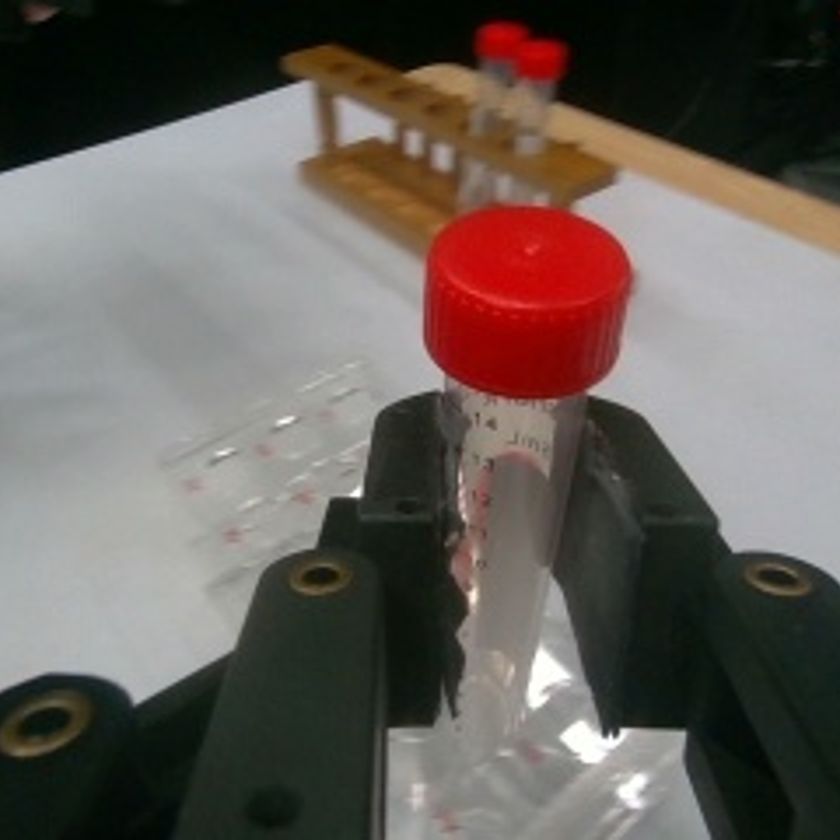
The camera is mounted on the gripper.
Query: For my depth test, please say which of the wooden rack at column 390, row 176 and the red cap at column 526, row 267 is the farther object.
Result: The wooden rack.
